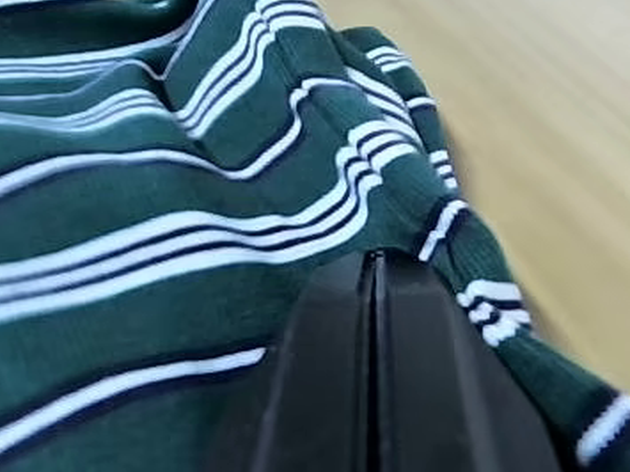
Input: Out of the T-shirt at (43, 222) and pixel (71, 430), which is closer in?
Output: pixel (71, 430)
